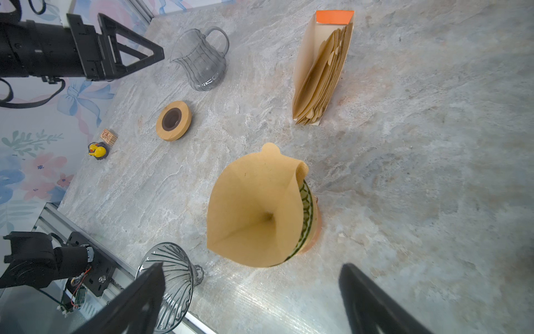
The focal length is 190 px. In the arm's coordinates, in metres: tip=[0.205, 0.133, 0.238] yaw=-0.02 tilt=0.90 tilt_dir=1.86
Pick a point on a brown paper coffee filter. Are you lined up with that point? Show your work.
Brown paper coffee filter: pixel (253, 210)
Spot straight below the gripper: (278, 263)
Error right in the picture ≈ -0.037 m
Error up in the picture ≈ 0.047 m
Picture right, in the arm's axes = (cos(yaw), sin(yaw)) = (cos(-0.02), sin(-0.02)) = (1.000, -0.020)
Picture up, in the arm's axes = (-sin(yaw), cos(yaw)) = (0.020, 1.000)
Move = error right × picture right + error up × picture up = -0.037 × (1.000, -0.020) + 0.047 × (0.020, 1.000) = (-0.036, 0.048) m
New position = tip + move = (0.205, 0.133) + (-0.036, 0.048) = (0.169, 0.181) m
Distance to move = √((-0.036)² + 0.048²) = 0.060 m
Lined up (within 0.02 m)? 0.060 ≥ 0.02, so no
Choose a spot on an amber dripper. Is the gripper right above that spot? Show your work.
Amber dripper: pixel (306, 213)
Spot straight below the gripper: (278, 263)
Error right in the picture ≈ 0.024 m
Error up in the picture ≈ 0.034 m
Picture right, in the arm's axes = (cos(yaw), sin(yaw)) = (cos(-0.02), sin(-0.02)) = (1.000, -0.020)
Picture up, in the arm's axes = (-sin(yaw), cos(yaw)) = (0.020, 1.000)
Move = error right × picture right + error up × picture up = 0.024 × (1.000, -0.020) + 0.034 × (0.020, 1.000) = (0.025, 0.034) m
New position = tip + move = (0.205, 0.133) + (0.025, 0.034) = (0.230, 0.167) m
Distance to move = √(0.025² + 0.034²) = 0.042 m
Lined up (within 0.02 m)? 0.042 ≥ 0.02, so no
